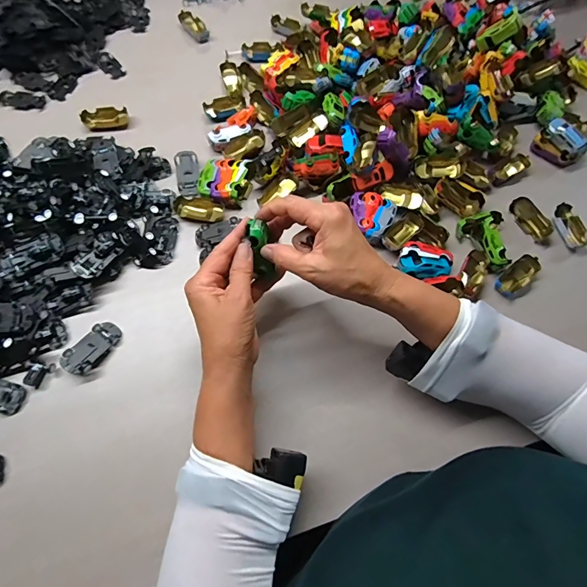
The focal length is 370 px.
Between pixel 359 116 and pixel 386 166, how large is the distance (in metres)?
0.093

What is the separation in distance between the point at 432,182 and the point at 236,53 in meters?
0.392

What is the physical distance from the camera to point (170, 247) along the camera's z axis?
46.9 cm

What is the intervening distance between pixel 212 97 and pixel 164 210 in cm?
22.0

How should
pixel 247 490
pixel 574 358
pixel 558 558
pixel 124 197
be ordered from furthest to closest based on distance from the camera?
1. pixel 124 197
2. pixel 574 358
3. pixel 247 490
4. pixel 558 558

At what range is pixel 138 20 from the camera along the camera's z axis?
64.7cm

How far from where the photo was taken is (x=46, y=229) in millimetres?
413

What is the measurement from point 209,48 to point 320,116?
0.259 m

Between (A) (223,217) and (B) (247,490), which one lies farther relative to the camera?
(A) (223,217)

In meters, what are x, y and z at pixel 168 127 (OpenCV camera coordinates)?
(-0.186, -0.246, 0.552)

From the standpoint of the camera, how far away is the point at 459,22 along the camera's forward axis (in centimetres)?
58.5

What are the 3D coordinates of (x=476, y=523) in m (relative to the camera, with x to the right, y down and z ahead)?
(0.111, 0.139, 0.225)

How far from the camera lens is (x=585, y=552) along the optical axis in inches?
7.57

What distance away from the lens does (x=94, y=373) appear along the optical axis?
403 mm

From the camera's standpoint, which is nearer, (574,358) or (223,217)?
(574,358)

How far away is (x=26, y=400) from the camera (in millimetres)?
388

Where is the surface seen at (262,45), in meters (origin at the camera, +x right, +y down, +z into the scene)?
(-0.052, -0.413, 0.621)

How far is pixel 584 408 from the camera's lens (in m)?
0.327

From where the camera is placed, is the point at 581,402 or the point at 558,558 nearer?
the point at 558,558

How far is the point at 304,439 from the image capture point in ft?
1.253

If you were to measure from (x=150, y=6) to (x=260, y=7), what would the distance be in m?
0.196

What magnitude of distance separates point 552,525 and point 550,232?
0.410m

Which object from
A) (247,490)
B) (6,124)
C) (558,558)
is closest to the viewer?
(558,558)
